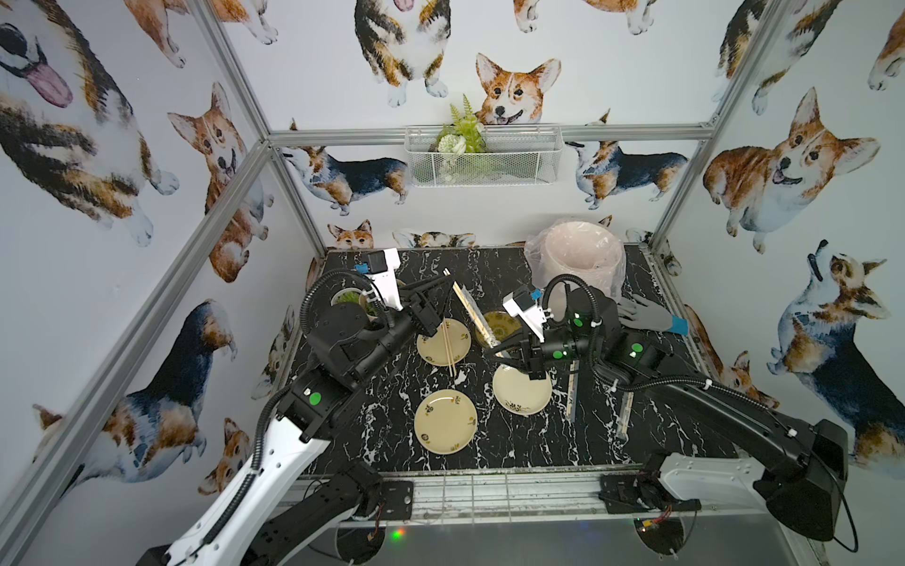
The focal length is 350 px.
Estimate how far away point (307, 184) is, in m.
1.073
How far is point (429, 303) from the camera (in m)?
0.535
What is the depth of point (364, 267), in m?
0.495
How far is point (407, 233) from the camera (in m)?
1.262
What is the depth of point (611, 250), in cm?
90.3
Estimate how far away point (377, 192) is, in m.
1.115
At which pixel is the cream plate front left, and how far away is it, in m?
(444, 418), 0.857 m
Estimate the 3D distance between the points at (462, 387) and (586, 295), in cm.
53.1
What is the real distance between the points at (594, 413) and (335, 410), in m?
0.664
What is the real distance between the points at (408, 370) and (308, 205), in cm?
62.7
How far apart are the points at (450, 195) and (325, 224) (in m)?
0.435
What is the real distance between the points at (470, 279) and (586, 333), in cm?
64.6
